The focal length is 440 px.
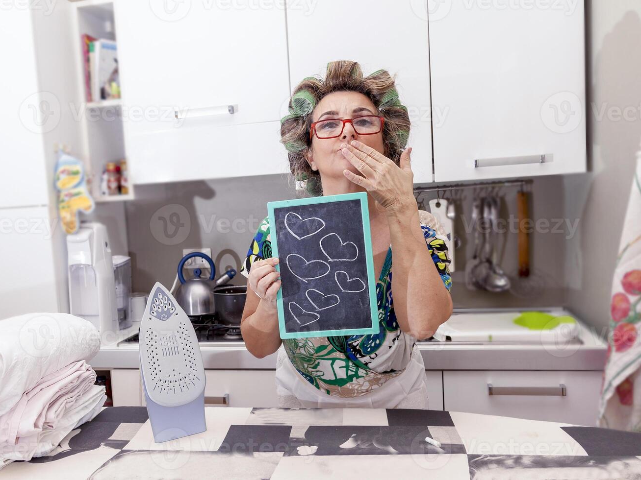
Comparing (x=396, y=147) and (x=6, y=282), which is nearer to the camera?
(x=396, y=147)

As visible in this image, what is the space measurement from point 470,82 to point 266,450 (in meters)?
1.01

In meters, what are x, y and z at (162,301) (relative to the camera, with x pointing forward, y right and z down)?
(0.67, -0.24, 0.09)

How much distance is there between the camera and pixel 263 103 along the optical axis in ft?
3.74

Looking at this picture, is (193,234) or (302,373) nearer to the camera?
(302,373)

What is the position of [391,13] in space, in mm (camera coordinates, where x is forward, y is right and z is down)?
(1126, 182, -584)

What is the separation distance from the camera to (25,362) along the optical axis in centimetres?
64

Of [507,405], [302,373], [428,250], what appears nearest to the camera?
[428,250]

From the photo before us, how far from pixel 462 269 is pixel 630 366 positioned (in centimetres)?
72

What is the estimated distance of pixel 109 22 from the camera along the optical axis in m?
1.14

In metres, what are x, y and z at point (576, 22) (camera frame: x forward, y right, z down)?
(1.10, 0.66, -0.56)

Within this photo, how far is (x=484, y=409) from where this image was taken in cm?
115

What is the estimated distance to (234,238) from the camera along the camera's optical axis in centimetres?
110

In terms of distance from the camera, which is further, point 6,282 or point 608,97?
point 6,282

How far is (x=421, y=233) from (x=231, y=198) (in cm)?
59

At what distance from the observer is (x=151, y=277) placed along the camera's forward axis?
1.13 m

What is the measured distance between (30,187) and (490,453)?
1.25 meters

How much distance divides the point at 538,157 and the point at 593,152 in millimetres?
151

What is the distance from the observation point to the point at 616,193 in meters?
0.81

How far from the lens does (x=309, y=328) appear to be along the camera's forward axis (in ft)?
2.40

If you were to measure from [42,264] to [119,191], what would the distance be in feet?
0.94

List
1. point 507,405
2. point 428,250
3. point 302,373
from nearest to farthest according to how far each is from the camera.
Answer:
1. point 428,250
2. point 302,373
3. point 507,405

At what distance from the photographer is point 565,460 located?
549mm
